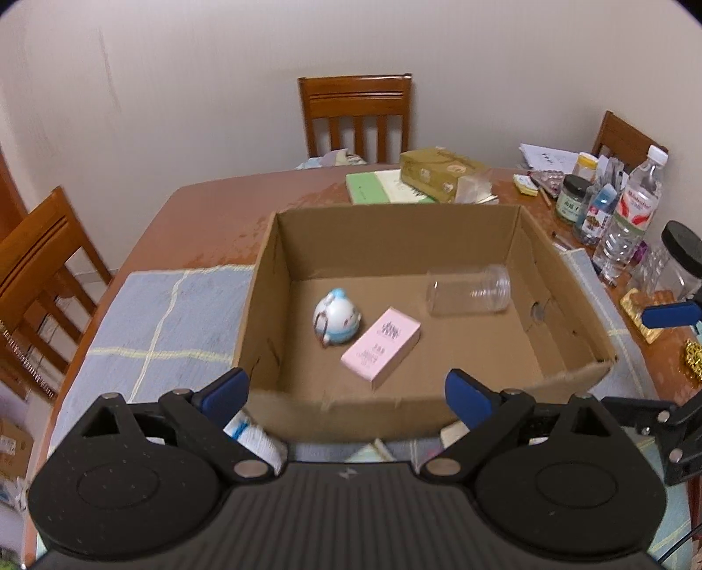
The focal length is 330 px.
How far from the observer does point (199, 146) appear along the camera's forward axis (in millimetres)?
1096

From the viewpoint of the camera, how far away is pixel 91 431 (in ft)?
0.21

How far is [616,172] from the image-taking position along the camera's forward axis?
36.5cm

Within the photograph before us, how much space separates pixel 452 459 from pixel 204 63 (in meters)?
1.29

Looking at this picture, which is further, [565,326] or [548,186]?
[548,186]

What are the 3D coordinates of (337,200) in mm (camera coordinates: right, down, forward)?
(-19, -164, 552)

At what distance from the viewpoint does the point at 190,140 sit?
107.4 centimetres

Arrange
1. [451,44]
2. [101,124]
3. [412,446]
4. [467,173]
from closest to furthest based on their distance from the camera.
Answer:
[412,446]
[467,173]
[451,44]
[101,124]

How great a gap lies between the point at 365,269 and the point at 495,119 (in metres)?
1.07

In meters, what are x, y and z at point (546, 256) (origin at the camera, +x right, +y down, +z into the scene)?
(0.206, -0.040, 0.293)

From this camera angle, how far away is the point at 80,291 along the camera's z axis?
1.901 ft

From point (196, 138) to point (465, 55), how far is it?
1.05 m

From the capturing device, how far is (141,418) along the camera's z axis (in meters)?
0.08

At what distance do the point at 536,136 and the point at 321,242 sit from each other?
48.20 inches

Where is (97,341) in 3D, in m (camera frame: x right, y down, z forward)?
(-0.345, 0.064, 0.350)

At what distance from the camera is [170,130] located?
103.0 centimetres

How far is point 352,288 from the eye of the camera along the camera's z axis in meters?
0.40

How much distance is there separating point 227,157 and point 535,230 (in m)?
1.17

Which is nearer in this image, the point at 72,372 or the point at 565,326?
the point at 565,326

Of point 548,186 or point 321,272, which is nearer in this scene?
point 321,272

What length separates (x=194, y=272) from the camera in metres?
0.43

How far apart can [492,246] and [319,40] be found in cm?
96.7

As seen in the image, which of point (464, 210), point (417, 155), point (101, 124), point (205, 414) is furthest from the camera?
point (101, 124)
